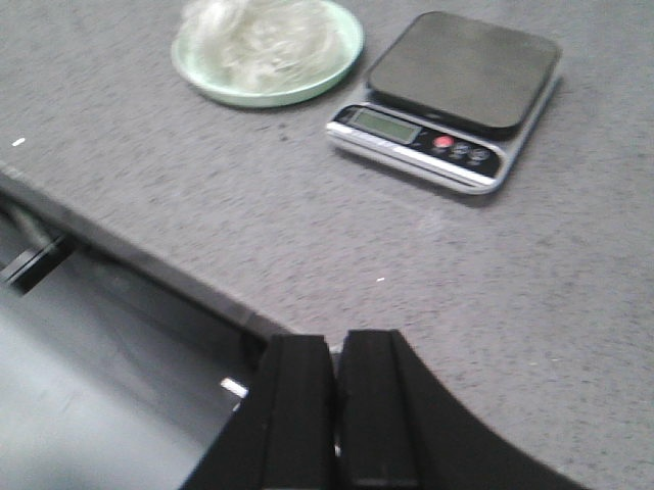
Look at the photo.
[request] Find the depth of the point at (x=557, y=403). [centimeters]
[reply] about 29.1 centimeters
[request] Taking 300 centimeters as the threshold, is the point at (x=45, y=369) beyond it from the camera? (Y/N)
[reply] N
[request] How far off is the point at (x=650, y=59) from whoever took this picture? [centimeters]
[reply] about 50.0 centimeters
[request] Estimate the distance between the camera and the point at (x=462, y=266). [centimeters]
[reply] about 35.2 centimeters
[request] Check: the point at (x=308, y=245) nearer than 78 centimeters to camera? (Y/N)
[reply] Y
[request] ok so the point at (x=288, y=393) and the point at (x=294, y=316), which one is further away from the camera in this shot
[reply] the point at (x=294, y=316)
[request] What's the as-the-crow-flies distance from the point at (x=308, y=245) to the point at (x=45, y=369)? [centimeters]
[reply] about 114.1 centimeters
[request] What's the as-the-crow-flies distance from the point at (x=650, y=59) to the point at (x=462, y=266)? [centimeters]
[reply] about 33.3 centimeters
